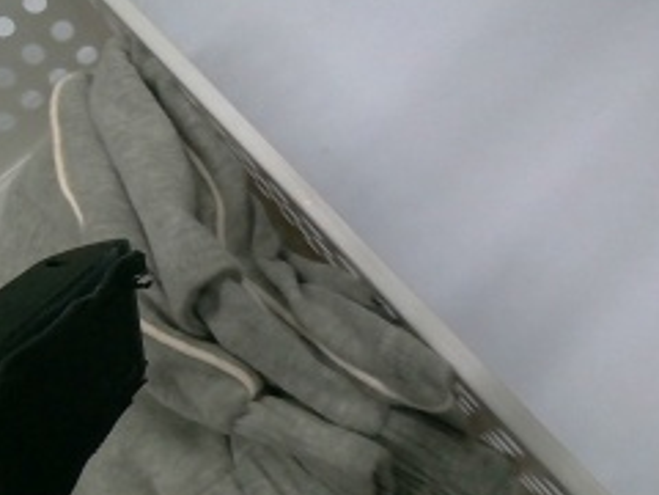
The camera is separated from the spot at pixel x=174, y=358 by 16.6 cm.
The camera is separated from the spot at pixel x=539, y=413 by 20.3 cm.
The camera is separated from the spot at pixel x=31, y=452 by 6.9 cm.
